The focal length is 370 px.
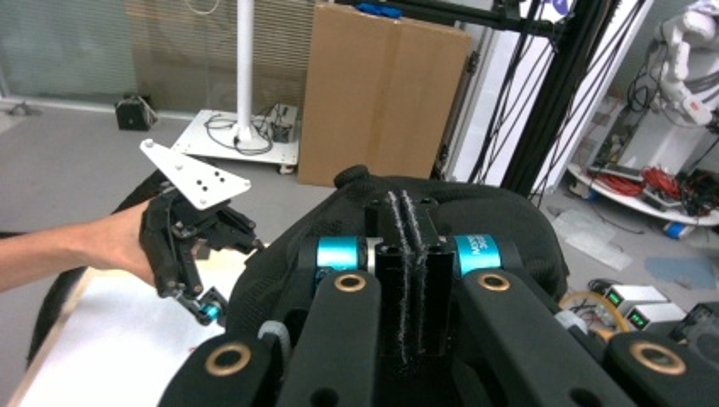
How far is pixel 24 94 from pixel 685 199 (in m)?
3.979

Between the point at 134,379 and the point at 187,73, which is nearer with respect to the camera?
the point at 134,379

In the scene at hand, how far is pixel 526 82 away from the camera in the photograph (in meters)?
1.388

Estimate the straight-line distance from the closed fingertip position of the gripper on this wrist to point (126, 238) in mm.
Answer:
313

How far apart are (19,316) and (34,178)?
0.845m

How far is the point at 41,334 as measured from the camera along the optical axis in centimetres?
43.5

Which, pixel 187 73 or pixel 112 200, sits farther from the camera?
pixel 187 73

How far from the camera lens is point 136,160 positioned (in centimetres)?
190.8

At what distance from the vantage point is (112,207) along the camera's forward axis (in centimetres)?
155.5

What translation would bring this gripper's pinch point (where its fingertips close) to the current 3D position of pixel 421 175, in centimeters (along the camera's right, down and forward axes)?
(33.2, -16.5, 187.3)

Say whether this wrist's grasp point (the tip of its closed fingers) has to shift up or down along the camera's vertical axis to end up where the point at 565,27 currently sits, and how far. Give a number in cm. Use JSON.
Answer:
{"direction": "up", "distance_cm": 49.5}

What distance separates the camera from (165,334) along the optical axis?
17.14 inches

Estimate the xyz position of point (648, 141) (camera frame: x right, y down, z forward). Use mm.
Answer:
(1806, -392, 2267)

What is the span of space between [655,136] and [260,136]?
239.1 centimetres

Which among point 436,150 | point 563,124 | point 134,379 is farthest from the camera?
point 436,150

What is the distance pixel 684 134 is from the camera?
7.145ft

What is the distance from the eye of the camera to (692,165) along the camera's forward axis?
2.425 meters

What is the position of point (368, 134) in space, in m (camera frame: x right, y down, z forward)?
(0.054, -0.350, 1.848)

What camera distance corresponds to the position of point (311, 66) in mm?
1657

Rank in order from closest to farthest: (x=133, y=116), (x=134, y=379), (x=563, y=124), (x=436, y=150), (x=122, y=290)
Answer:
1. (x=134, y=379)
2. (x=122, y=290)
3. (x=563, y=124)
4. (x=436, y=150)
5. (x=133, y=116)

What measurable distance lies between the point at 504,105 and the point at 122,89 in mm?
2279

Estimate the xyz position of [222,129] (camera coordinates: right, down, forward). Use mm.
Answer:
(-802, -445, 2182)

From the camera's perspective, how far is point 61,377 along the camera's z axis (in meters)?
0.378

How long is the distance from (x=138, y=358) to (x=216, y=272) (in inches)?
6.05

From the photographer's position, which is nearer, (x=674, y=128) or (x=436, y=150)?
(x=436, y=150)

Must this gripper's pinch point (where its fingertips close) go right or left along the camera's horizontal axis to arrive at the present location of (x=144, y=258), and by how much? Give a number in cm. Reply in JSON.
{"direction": "left", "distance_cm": 20.3}

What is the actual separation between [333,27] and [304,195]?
2.575ft
